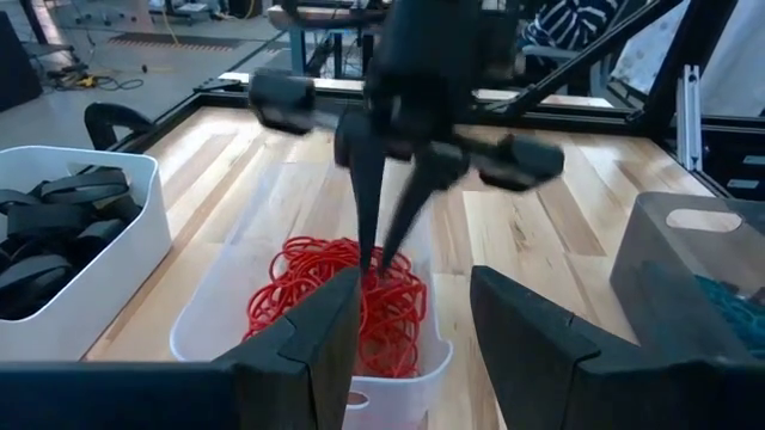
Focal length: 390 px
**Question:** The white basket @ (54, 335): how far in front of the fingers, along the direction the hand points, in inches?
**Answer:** ~4 in.

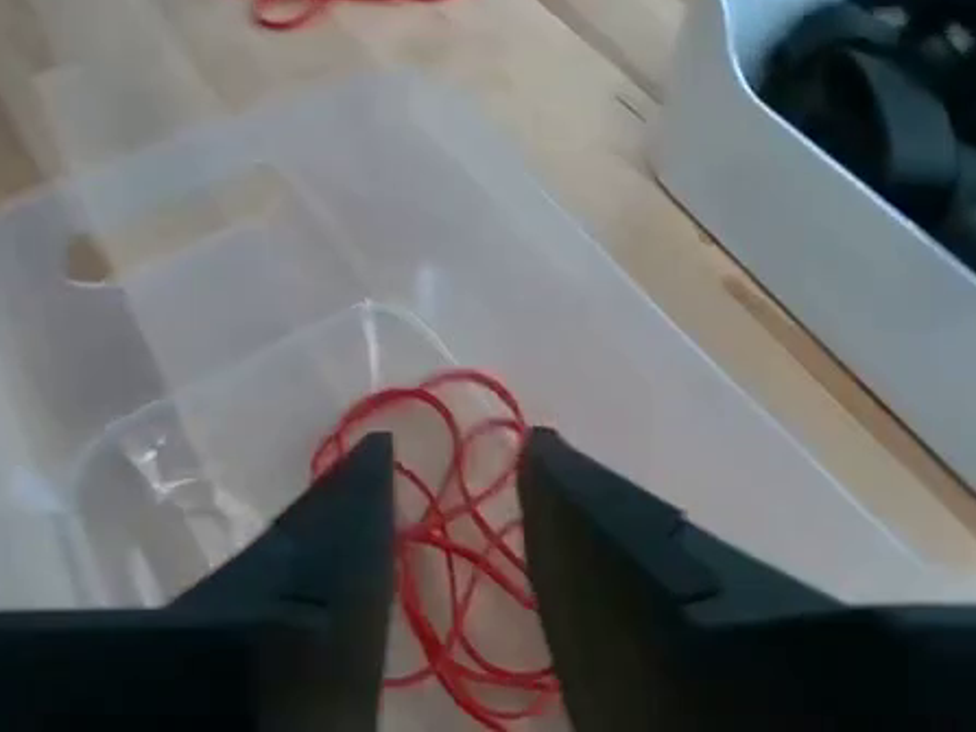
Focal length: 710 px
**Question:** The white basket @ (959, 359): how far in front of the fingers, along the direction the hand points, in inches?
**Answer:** ~3 in.

